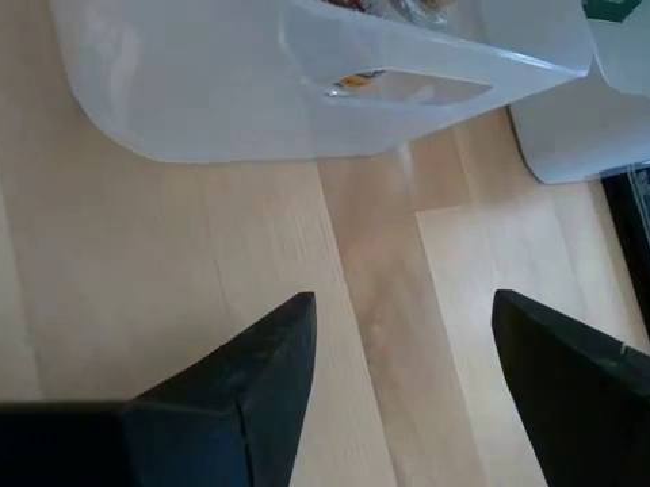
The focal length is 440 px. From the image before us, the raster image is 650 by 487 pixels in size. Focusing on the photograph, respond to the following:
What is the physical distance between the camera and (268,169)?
6.04 inches

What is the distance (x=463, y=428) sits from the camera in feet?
0.586

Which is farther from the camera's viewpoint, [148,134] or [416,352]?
[416,352]

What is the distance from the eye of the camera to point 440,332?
0.605 feet

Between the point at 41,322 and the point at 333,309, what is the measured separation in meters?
0.084

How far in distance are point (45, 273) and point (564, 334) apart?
0.114m

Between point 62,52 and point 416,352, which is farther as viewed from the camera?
point 416,352

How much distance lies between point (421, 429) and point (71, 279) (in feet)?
0.421

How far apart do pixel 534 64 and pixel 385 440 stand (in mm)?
128

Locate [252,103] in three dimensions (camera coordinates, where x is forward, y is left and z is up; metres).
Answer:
(0.105, 0.017, 0.033)

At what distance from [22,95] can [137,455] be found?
113 millimetres

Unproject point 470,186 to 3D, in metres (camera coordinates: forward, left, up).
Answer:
(0.230, -0.078, 0.031)

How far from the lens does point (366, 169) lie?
18.3 cm

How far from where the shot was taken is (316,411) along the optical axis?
140 millimetres

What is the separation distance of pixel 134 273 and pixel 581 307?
26.9 centimetres

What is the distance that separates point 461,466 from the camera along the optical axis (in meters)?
0.172

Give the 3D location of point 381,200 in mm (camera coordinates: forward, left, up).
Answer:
(183, -24, 18)

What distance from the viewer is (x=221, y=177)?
14.2 centimetres

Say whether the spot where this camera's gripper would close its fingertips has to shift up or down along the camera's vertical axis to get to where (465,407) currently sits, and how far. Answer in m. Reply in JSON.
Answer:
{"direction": "down", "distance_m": 0.051}

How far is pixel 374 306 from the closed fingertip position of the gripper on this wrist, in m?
0.058

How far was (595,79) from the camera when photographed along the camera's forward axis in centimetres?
22.4

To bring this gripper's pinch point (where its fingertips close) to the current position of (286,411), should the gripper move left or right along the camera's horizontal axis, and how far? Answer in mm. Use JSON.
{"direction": "left", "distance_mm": 26}

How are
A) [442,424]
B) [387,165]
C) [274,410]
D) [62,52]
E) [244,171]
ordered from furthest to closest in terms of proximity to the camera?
[387,165] → [442,424] → [244,171] → [62,52] → [274,410]

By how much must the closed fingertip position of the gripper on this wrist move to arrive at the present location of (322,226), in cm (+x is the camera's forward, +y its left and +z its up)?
(5.3, 2.0, 2.5)

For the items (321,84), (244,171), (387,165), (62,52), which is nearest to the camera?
(321,84)

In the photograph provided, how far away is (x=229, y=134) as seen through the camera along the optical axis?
0.405 ft

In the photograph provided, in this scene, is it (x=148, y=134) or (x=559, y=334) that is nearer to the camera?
(x=559, y=334)
